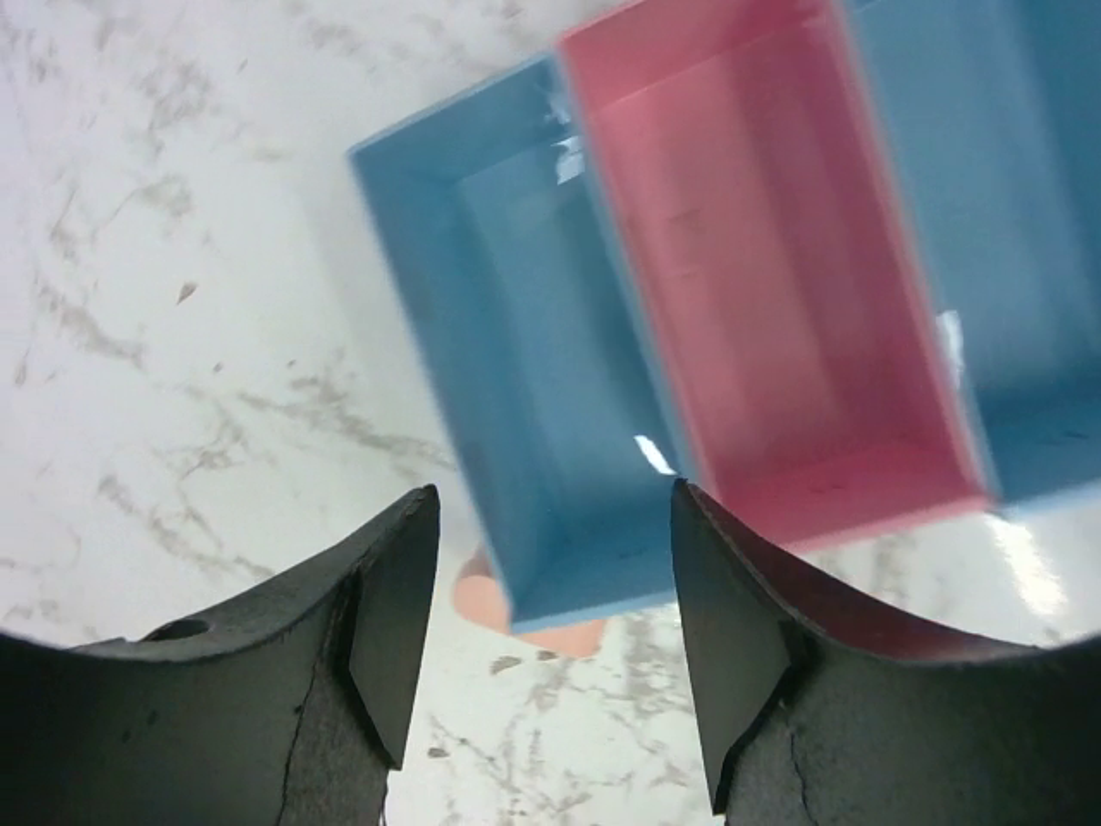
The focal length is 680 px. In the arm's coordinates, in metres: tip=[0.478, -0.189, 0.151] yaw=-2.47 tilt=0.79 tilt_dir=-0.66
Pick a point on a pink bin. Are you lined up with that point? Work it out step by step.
Pink bin: at (728, 124)
Where the gripper would land if lowered vertically: (632, 424)
Error right in the picture ≈ 0.036 m
Error up in the picture ≈ 0.114 m
Picture right, in the arm's axes = (cos(yaw), sin(yaw)) = (cos(-2.47), sin(-2.47)) = (-0.783, -0.622)
Picture up, in the arm's axes = (-sin(yaw), cos(yaw)) = (0.622, -0.783)
Move = error right · picture right + error up · picture up = 0.036 · (-0.783, -0.622) + 0.114 · (0.622, -0.783) = (0.043, -0.112) m
Goal = tip + move = (0.478, -0.189) + (0.043, -0.112) = (0.521, -0.301) m
Distance to move = √(0.043² + (-0.112)²) = 0.120 m
Lined up (within 0.02 m)? 0.120 ≥ 0.02, so no
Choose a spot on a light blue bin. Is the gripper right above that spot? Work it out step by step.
Light blue bin: at (491, 222)
Where the gripper would land if lowered vertically: (632, 424)
Error right in the picture ≈ -0.058 m
Error up in the picture ≈ 0.083 m
Picture right, in the arm's axes = (cos(yaw), sin(yaw)) = (cos(-2.47), sin(-2.47)) = (-0.783, -0.622)
Picture up, in the arm's axes = (-sin(yaw), cos(yaw)) = (0.622, -0.783)
Move = error right · picture right + error up · picture up = -0.058 · (-0.783, -0.622) + 0.083 · (0.622, -0.783) = (0.097, -0.029) m
Goal = tip + move = (0.478, -0.189) + (0.097, -0.029) = (0.575, -0.218) m
Distance to move = √(0.097² + (-0.029)²) = 0.101 m
Lined up (within 0.02 m)? 0.101 ≥ 0.02, so no
